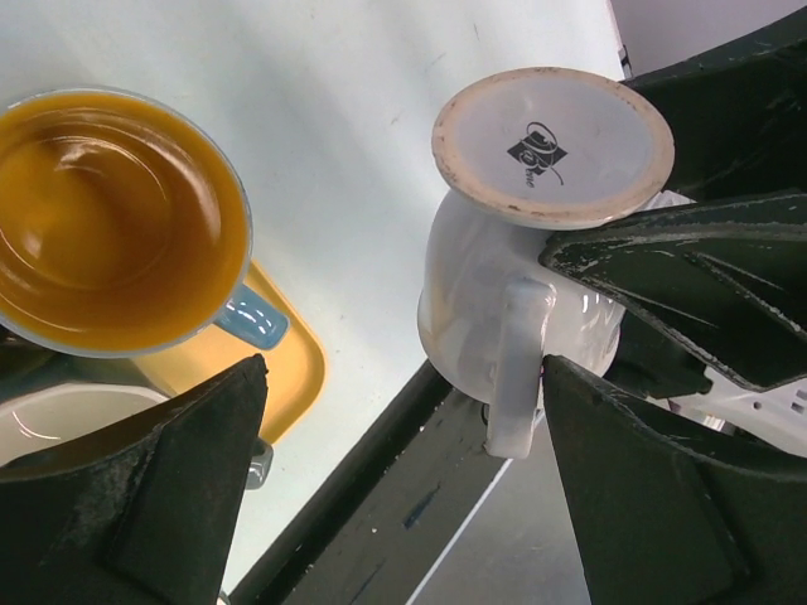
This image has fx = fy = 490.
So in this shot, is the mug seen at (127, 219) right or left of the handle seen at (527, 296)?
left
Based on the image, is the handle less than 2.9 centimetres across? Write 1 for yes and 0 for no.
1
